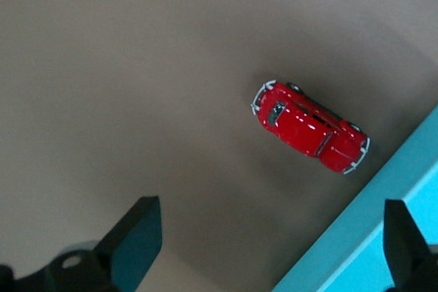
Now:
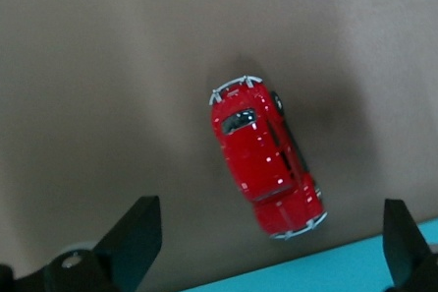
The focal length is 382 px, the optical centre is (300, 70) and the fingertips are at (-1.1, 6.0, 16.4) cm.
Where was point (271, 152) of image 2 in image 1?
[309, 120]
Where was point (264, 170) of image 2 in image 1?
[312, 134]
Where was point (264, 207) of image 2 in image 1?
[326, 156]
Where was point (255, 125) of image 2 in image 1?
[288, 109]
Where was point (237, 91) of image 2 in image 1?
[265, 96]
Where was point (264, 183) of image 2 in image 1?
[316, 141]
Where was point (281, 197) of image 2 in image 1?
[331, 143]
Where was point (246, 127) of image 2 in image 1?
[282, 114]
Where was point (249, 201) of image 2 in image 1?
[314, 157]
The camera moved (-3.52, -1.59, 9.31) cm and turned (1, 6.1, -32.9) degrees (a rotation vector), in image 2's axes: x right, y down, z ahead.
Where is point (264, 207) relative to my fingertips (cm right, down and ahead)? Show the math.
In image 1: (326, 156)
Lens distortion: small
With the camera's turn undone = (326, 156) rotated by (-1, -6.1, 32.9) degrees = (234, 152)
Parallax in y = 152 − 207 = -55 px
Pixels from centre = 152 − 70 = 82 px
Depth = (focal length × move down − pixels from centre × move ahead) ÷ parallax = (382 × (-1.59) − 82 × 9.31) ÷ (-55) = (-607.38 − 763.42) ÷ (-55) = -1370.8 ÷ (-55) = 24.9 cm
Right of the camera = (x − centre x) × depth ÷ focal length = (264 − 300) × 24.9 ÷ 382 = -2.3 cm
Down from the camera = (y − centre y) × depth ÷ focal length = (207 − 70) × 24.9 ÷ 382 = 8.9 cm
From the fingertips = (right, down, depth) − fingertips = (-2.3, 8.9, 24.9) − (-1.1, 6.0, 16.4) = (-1.2, 2.9, 8.5) cm
Would the fingertips close on that exact spot? no
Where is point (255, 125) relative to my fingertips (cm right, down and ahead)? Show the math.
In image 1: (288, 109)
Lens distortion: small
With the camera's turn undone = (288, 109) rotated by (-1, -6.1, 32.9) degrees = (228, 91)
Parallax in y = 91 − 125 = -34 px
Pixels from centre = 91 − 70 = 21 px
Depth = (focal length × move down − pixels from centre × move ahead) ÷ parallax = (382 × (-1.59) − 21 × 9.31) ÷ (-34) = (-607.38 − 195.51) ÷ (-34) = -802.89 ÷ (-34) = 23.6 cm
Right of the camera = (x − centre x) × depth ÷ focal length = (255 − 300) × 23.6 ÷ 382 = -2.8 cm
Down from the camera = (y − centre y) × depth ÷ focal length = (125 − 70) × 23.6 ÷ 382 = 3.4 cm
From the fingertips = (right, down, depth) − fingertips = (-2.8, 3.4, 23.6) − (-1.1, 6.0, 16.4) = (-1.7, -2.6, 7.2) cm
Would the fingertips close on that exact spot? no
